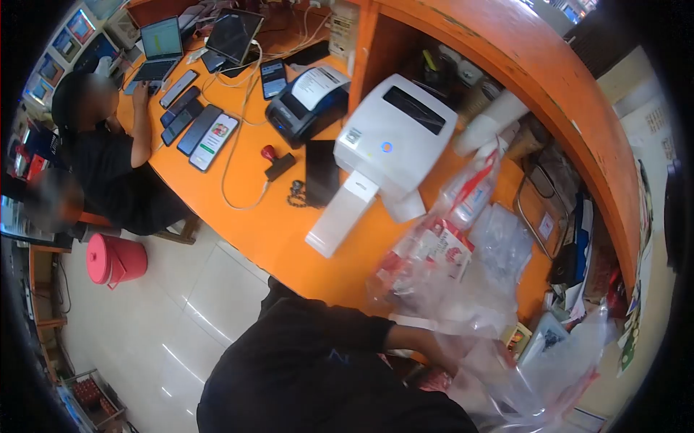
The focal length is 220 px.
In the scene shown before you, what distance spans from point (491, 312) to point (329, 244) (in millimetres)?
444

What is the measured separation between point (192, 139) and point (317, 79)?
0.380 m

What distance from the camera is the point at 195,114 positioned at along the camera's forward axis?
0.514 m

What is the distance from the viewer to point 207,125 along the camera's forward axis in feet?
1.665

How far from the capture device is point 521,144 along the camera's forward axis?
0.481 meters

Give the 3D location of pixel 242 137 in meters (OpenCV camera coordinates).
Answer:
(-0.259, -0.201, 0.517)

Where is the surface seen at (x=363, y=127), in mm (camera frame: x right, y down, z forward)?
(38, -156, 379)

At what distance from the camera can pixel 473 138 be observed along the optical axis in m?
0.455

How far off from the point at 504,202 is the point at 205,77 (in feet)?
3.320

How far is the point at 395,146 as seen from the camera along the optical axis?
0.373 metres

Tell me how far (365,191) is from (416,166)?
117 millimetres

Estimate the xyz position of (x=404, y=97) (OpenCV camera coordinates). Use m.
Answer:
(0.121, -0.227, 0.380)

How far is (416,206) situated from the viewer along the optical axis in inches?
19.25

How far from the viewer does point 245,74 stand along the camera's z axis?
534 millimetres

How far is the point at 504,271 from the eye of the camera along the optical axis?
485mm

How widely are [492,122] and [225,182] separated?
25.67 inches

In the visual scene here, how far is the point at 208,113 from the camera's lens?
0.516 meters

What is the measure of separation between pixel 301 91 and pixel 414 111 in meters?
0.254
